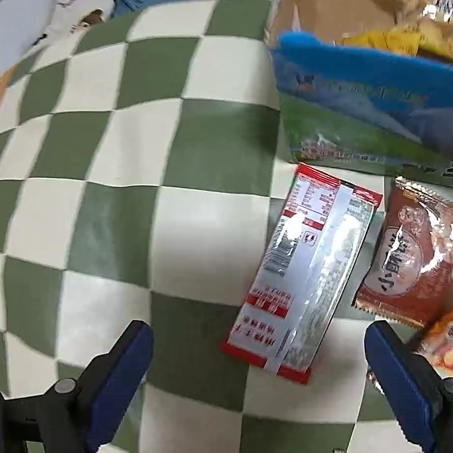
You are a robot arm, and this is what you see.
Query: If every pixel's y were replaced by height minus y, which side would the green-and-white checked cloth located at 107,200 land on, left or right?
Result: left
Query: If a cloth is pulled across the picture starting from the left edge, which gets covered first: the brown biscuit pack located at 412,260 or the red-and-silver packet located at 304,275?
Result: the red-and-silver packet
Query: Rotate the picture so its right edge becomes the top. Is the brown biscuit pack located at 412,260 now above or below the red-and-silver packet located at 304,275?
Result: above
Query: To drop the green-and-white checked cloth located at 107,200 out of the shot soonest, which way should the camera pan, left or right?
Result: right
